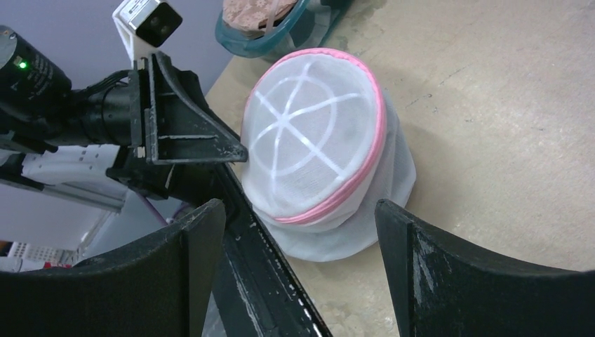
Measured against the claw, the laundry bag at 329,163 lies right.
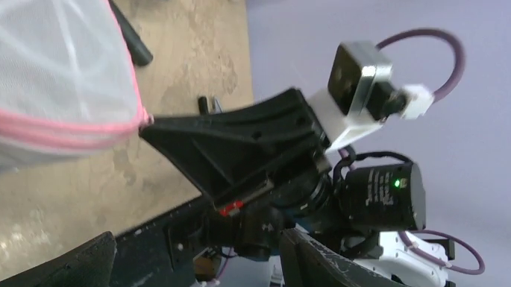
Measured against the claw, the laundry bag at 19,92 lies left.
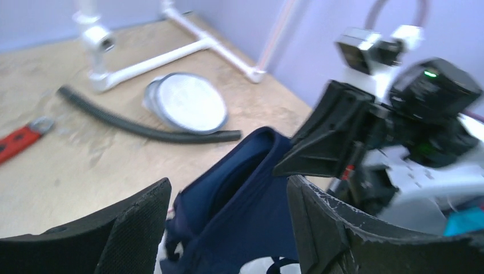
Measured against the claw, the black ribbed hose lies left.
